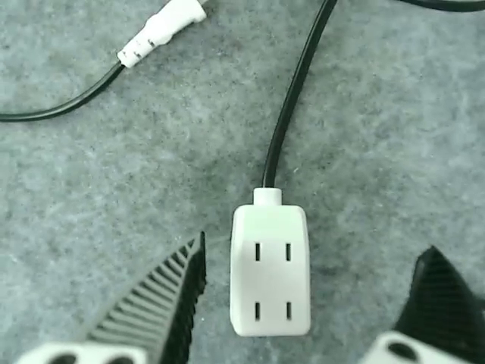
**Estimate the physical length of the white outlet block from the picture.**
52mm.

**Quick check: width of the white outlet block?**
28mm.

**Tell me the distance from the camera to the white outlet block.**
121mm.

